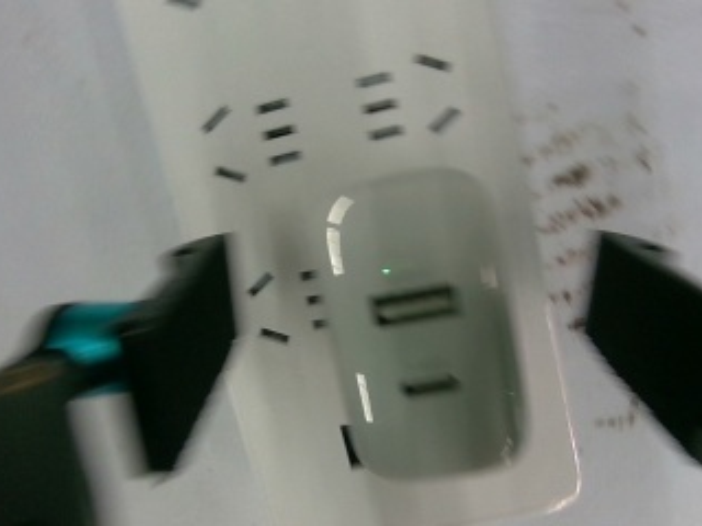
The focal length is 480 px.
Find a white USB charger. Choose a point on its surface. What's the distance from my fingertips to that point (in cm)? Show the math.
Where the fingertips would meet: pixel (401, 290), depth ≈ 11.2 cm
White USB charger: pixel (426, 323), depth ≈ 12.0 cm
Ahead = object depth − fingertip depth = 12.0 − 11.2 = 0.8 cm
Right of the fingertips ≈ 0.7 cm
Down from the fingertips ≈ 0.9 cm
Total distance = √(ahead² + right² + down²) = √(0.8² + 0.7² + 0.9²) = 1.4 cm
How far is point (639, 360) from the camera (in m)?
0.082
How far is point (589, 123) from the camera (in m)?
0.139
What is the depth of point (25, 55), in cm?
14.3
